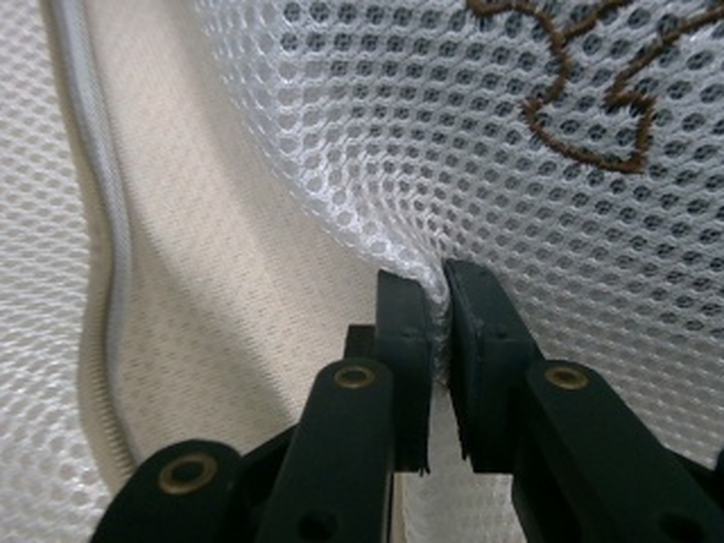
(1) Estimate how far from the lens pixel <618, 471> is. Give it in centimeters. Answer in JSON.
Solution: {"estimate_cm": 5}
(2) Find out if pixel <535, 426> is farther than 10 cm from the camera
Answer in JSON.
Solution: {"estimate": false}
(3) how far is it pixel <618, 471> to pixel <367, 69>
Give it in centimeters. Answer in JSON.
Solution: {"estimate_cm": 8}
